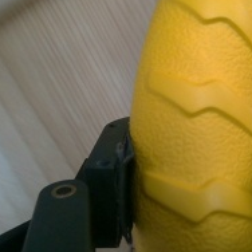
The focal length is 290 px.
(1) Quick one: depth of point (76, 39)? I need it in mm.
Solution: 147
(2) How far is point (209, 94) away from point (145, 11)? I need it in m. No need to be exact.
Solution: 0.09
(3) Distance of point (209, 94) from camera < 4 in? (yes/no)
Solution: yes
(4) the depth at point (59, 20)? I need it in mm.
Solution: 151
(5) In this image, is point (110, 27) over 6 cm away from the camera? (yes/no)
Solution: yes
